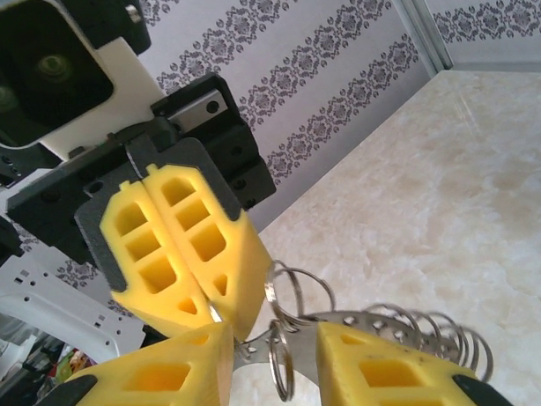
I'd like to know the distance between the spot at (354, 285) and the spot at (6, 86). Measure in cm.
About 46.8 centimeters

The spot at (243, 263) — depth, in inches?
About 4.4 inches

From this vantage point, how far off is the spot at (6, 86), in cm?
About 10.2 centimeters

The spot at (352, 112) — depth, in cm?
About 79.1 centimeters

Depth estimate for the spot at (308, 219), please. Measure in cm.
About 69.1 centimeters

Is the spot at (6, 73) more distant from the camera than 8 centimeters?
Yes

